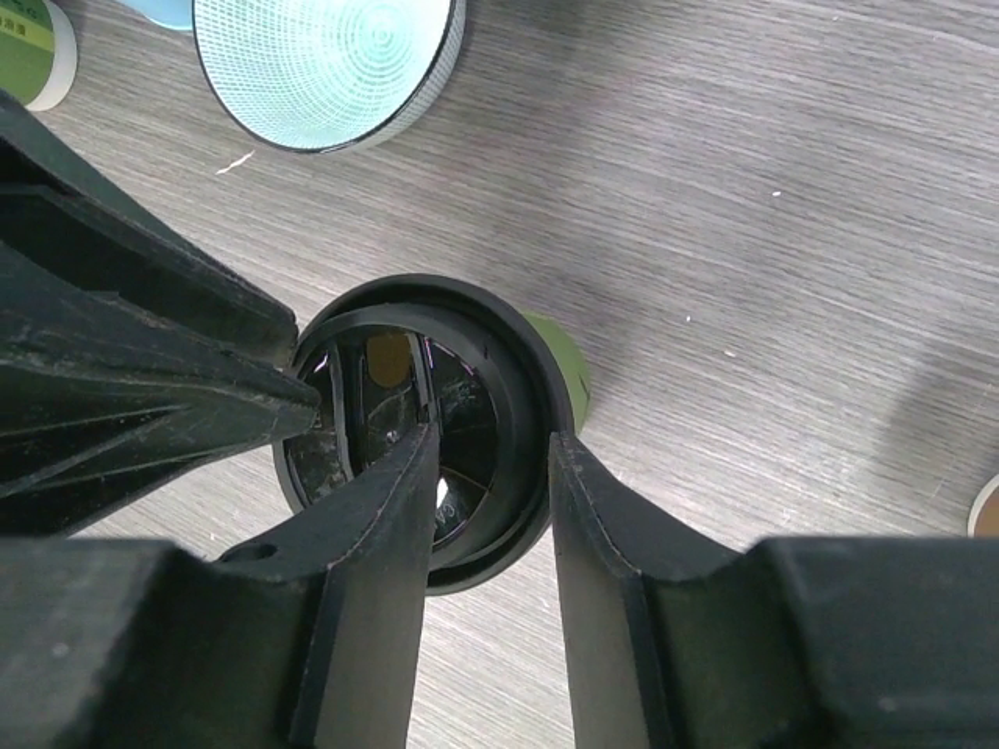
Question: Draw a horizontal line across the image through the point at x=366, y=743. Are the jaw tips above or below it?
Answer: above

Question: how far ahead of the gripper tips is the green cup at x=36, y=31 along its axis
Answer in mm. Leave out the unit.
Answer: 250

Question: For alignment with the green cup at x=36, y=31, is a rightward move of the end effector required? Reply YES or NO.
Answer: NO

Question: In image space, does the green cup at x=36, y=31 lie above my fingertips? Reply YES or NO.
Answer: YES

